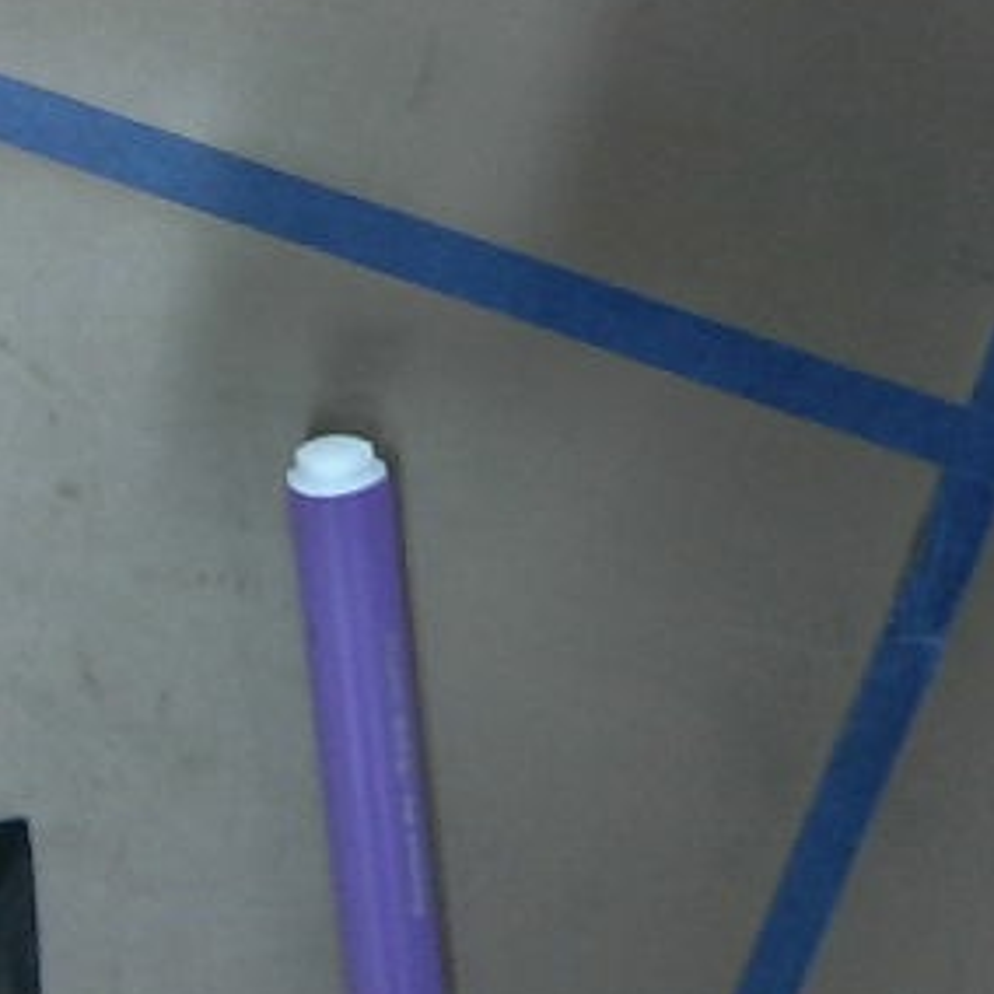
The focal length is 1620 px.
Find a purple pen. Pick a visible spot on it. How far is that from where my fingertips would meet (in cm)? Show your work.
Where the fingertips would meet: at (520, 847), depth ≈ 16.0 cm
Purple pen: at (341, 488), depth ≈ 24.1 cm
Ahead = object depth - fingertip depth = 24.1 - 16.0 = 8.1 cm
Right of the fingertips ≈ -2.0 cm
Down from the fingertips ≈ -2.4 cm
Total distance = √(ahead² + right² + down²) = √(8.1² + (-2.0)² + (-2.4)²) = 8.7 cm
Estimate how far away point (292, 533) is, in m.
0.255
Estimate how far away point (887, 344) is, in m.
0.248
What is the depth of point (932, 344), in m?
0.247
